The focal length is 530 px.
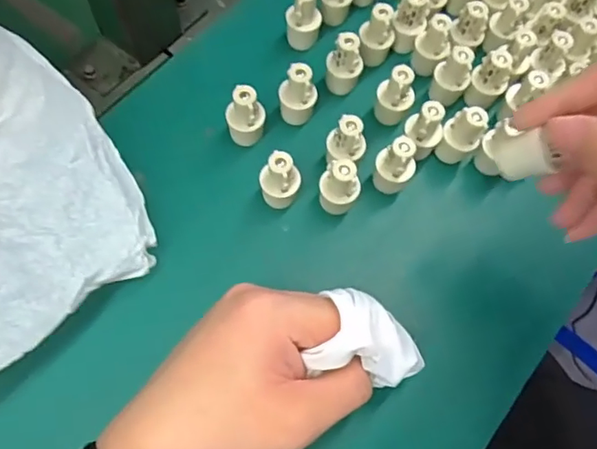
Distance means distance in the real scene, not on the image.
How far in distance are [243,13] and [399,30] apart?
0.115m

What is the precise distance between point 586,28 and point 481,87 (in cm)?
7.9

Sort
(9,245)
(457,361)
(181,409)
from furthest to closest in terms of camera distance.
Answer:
1. (457,361)
2. (9,245)
3. (181,409)

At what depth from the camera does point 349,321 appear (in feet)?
0.776

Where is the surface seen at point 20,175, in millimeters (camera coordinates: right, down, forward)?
(-148, -26, 284)

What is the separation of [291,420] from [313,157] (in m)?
0.176

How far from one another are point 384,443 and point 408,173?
15.4 cm

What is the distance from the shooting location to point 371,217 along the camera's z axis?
0.337 metres

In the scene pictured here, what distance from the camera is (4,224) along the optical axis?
27.9cm

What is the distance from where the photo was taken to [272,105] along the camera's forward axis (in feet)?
1.178

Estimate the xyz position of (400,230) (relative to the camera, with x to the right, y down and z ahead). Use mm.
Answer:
(65, 4, 337)

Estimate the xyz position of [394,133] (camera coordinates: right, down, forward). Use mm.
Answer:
(64, -60, 356)

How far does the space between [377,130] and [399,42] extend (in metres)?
0.071

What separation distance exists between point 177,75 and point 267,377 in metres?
0.229

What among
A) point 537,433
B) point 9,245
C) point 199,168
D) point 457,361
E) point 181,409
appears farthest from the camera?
point 537,433

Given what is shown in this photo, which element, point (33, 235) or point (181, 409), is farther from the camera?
point (33, 235)

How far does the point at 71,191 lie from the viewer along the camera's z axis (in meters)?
0.288

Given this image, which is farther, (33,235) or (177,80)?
(177,80)

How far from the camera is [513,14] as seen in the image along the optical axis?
35.8 centimetres

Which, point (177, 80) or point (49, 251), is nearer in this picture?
point (49, 251)

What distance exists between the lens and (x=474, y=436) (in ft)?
0.950

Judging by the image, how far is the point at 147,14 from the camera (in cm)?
36.0

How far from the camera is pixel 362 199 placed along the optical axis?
0.340 m
